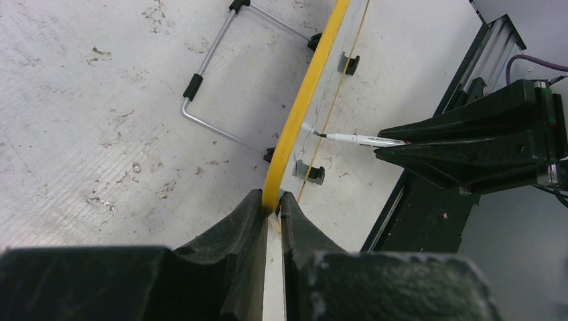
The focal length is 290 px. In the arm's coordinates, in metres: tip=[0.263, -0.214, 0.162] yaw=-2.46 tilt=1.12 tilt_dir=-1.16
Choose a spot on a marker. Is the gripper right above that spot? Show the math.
Marker: pixel (366, 140)
Going straight down, the gripper lands at: (204, 203)
Error right in the image ≈ 0.131 m
Error up in the image ≈ 0.060 m
Image right, in the arm's axes = (cos(yaw), sin(yaw)) = (cos(-2.46), sin(-2.46)) = (-0.777, -0.630)
Image up, in the arm's axes = (-sin(yaw), cos(yaw)) = (0.630, -0.777)
Move = error right · image right + error up · image up = 0.131 · (-0.777, -0.630) + 0.060 · (0.630, -0.777) = (-0.064, -0.129) m
Goal = tip + move = (0.263, -0.214) + (-0.064, -0.129) = (0.199, -0.343) m
Length of the move = √((-0.064)² + (-0.129)²) = 0.144 m
Lined up (within 0.02 m)? 0.144 ≥ 0.02, so no
